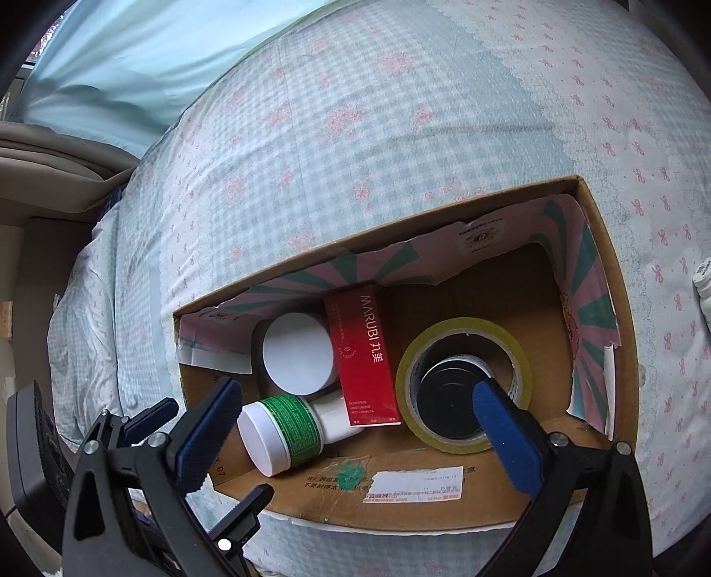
Identify whichever of the spot at (x=455, y=152) and the spot at (x=226, y=421) lies farther from the camera.
Answer: the spot at (x=455, y=152)
depth from camera for the spot at (x=445, y=471)
A rough figure will do.
Answer: 6 inches
camera to the spot at (x=353, y=262) distance pls
A rough figure will do.
Answer: 6 inches
What distance is the spot at (x=487, y=266) from the camera at? A rough figure will do.
Answer: 7 inches
Quick sanity check: the spot at (x=251, y=429) more than 20 inches out from the camera?
Answer: no
Camera-to-spot at (x=232, y=367) range? A rough figure will do.
Answer: 10 inches
